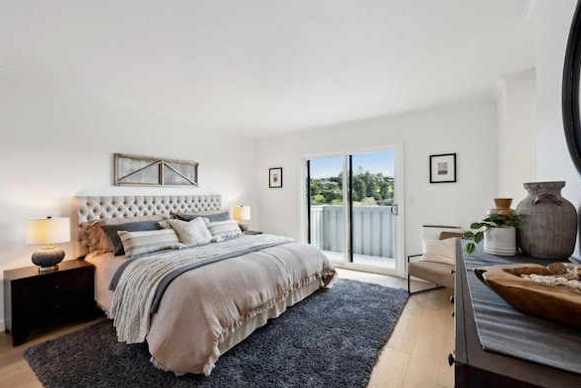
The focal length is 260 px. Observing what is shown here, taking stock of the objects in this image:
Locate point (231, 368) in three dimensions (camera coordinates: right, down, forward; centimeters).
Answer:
(-43, 128, 192)

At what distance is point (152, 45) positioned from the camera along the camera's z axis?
82.5 inches

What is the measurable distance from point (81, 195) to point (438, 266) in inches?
167

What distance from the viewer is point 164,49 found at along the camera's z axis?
215 centimetres

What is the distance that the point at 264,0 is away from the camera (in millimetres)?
1631

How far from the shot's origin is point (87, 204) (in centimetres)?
304

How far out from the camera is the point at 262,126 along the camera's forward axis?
453 centimetres

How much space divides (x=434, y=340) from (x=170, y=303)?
7.16 ft

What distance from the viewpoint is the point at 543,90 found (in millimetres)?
1464

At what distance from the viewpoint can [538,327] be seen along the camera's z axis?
0.56 m

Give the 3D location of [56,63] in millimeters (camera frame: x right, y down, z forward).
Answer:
(-2092, -1165, 2381)

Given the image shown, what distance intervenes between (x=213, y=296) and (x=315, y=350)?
0.94m

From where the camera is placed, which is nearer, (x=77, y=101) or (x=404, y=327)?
(x=404, y=327)

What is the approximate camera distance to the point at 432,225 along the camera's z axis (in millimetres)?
3680

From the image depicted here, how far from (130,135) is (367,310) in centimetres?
363

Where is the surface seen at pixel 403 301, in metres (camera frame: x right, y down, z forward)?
(1.30, 1.24, 3.01)

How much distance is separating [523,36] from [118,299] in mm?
3893

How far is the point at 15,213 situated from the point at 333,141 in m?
4.11

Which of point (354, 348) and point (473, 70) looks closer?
point (354, 348)

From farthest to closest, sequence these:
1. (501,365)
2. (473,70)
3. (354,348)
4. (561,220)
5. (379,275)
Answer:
1. (379,275)
2. (473,70)
3. (354,348)
4. (561,220)
5. (501,365)

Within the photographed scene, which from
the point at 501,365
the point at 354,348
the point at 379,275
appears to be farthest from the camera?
the point at 379,275

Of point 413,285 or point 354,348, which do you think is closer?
point 354,348

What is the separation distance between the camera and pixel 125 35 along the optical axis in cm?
196
